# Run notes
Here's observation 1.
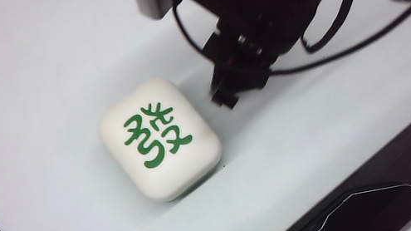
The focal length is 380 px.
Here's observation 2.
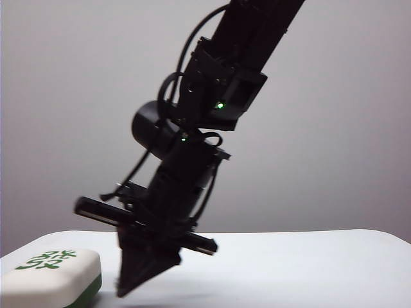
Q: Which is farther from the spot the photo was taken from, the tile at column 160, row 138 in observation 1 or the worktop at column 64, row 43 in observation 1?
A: The worktop
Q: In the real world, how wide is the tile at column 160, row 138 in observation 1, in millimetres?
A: About 88 millimetres
